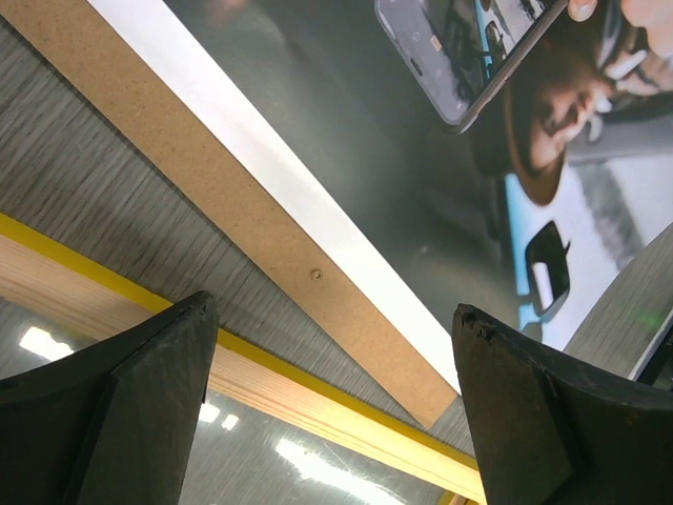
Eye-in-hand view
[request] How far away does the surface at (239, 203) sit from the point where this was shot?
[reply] Approximately 16.2 centimetres
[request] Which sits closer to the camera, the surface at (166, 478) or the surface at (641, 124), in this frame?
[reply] The surface at (166, 478)
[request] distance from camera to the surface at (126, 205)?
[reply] Approximately 14.6 centimetres
